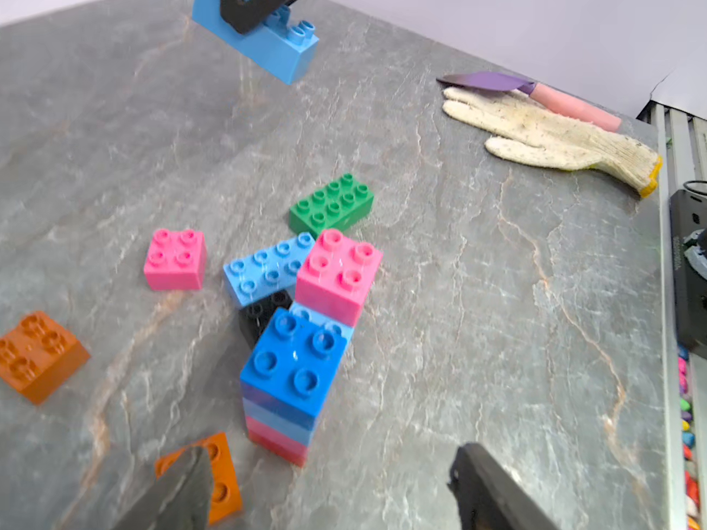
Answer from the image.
(1) Going to the glove after the pink top square @ 339,275, would the gripper head left or right?
(1) left
(2) right
Solution: 2
(2) Coming at the glove from the side opposite the gripper: is that from the left or right in the image?
(1) left
(2) right
Solution: 2
(3) If the arm drove the camera straight at either of the glove or the pink top square @ 339,275 at the same speed, which would leave more time to stop before impact?
(1) the pink top square
(2) the glove
Solution: 2
(4) Does nudging the spare orange brick @ 33,353 toward the right edge of the picture mean closing in on the pink top square @ 339,275 sideways?
(1) yes
(2) no
Solution: 1
(5) Reading across the image the way English is read, which one comes later, the spare orange brick @ 33,353 or the loose pink square @ 174,259?
(1) the loose pink square
(2) the spare orange brick
Solution: 1
(6) With a gradient filter shading the upper part of the frame, which of the glove or the loose pink square @ 174,259 receives heavier shading?
(1) the glove
(2) the loose pink square
Solution: 1
